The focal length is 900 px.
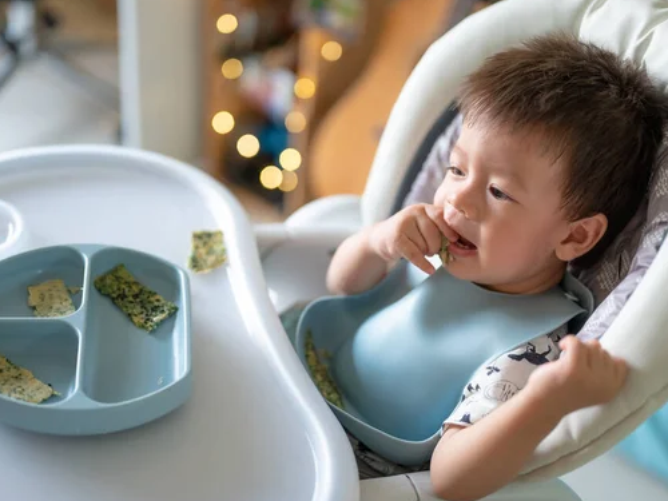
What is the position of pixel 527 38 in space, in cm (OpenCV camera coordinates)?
(23, -25, 109)

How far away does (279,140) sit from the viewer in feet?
7.89

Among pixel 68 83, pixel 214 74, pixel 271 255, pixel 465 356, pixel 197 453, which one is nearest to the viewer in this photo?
pixel 197 453

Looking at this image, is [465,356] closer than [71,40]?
Yes

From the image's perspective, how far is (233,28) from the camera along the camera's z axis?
2.32m

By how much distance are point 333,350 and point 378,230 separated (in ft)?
0.59

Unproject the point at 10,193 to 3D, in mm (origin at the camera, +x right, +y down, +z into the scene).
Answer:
(-412, -73, 1144)

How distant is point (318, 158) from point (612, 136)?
1329 mm

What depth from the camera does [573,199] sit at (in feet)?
3.15

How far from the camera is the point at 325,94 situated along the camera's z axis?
2248mm

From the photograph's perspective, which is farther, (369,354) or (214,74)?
(214,74)

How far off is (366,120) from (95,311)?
1.29m

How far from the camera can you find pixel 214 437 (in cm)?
87

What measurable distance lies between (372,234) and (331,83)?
3.96 ft

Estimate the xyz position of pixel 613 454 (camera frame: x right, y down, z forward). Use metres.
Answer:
(0.47, 0.34, 1.51)

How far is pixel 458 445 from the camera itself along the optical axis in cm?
88

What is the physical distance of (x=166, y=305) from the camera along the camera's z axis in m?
1.02

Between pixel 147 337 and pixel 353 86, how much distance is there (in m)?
1.40

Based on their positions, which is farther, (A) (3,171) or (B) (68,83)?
(B) (68,83)

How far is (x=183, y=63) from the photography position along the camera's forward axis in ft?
7.57

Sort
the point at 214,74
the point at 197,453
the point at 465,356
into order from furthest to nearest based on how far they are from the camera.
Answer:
1. the point at 214,74
2. the point at 465,356
3. the point at 197,453

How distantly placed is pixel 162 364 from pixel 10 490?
216 millimetres

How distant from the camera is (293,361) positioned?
0.96 m
